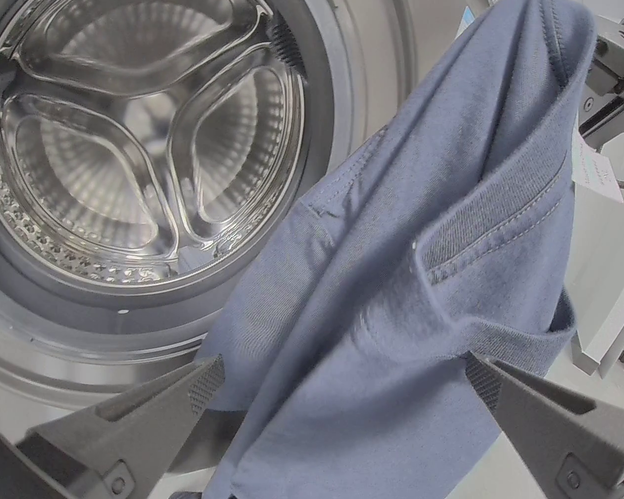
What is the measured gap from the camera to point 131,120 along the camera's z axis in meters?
0.321

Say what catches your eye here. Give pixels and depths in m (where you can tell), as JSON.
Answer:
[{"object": "blue garment", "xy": [400, 265]}, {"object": "shiny drum", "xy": [133, 117], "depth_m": 0.319}]

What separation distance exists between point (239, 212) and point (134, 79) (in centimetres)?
29.8

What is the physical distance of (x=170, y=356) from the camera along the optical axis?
8.13 inches

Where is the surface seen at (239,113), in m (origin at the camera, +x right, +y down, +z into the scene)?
(-0.134, -0.238, 0.414)

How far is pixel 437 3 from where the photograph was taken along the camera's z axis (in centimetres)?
16.2

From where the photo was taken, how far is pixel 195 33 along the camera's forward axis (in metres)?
0.302

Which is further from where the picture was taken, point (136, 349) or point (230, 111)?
point (230, 111)

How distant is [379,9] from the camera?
0.152m

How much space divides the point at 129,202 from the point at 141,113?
0.149 meters

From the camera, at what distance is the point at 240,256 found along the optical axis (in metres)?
0.272

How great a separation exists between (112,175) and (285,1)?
1.234 ft

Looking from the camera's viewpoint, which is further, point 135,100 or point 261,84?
point 261,84

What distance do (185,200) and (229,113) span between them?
172 mm

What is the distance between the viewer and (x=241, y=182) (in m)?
0.484

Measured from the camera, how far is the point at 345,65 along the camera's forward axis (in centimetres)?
16.7

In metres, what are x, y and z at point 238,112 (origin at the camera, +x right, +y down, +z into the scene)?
(-0.134, -0.240, 0.411)

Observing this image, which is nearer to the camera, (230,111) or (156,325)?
(156,325)
